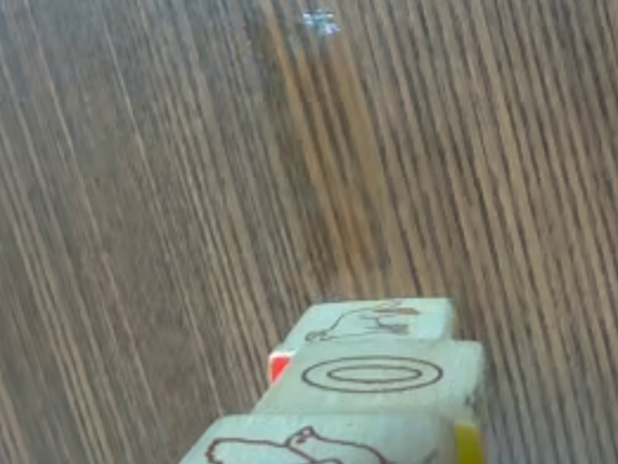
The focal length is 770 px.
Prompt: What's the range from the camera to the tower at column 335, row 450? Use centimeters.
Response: 8.1 centimeters

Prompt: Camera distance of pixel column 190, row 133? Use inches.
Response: 6.0 inches

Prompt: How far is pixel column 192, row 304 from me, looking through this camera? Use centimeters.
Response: 16.0 centimeters

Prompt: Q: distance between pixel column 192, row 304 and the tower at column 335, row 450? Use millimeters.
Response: 84 millimeters

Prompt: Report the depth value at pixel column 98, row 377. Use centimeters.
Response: 16.8 centimeters

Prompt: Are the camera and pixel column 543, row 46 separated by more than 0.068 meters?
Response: yes

